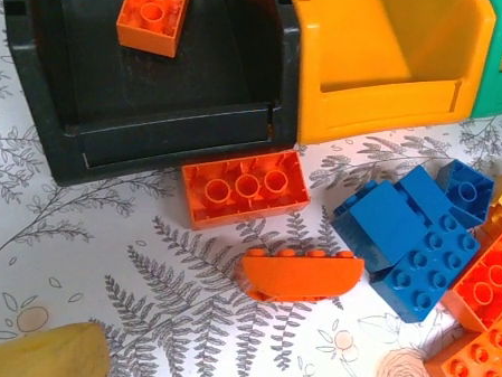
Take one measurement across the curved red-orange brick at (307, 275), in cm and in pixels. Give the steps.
Actual size: about 6.6 cm
Endpoints: (237, 274), (361, 277)
Apparent size = sqrt((361 - 237)^2 + (277 - 274)^2) = 124 px
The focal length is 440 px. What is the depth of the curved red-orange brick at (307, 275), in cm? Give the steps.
Distance from the camera = focal length * actual size / apparent size = 440 * 6.6 / 124 = 23.4 cm
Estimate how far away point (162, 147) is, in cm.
21.3
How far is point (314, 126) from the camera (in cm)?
23.7
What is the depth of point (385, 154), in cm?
29.0
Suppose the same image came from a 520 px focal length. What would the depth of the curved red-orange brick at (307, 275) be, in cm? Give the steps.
Distance from the camera = focal length * actual size / apparent size = 520 * 6.6 / 124 = 27.7 cm
